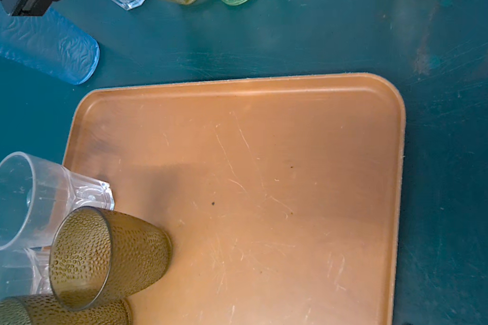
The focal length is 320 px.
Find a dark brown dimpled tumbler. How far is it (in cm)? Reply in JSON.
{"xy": [116, 262], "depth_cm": 23.3}
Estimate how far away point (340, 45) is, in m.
0.276
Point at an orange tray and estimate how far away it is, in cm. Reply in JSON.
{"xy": [261, 166], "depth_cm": 28.2}
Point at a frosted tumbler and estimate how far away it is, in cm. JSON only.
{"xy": [34, 191], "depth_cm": 27.5}
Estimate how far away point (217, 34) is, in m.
0.342
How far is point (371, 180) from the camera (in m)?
0.238
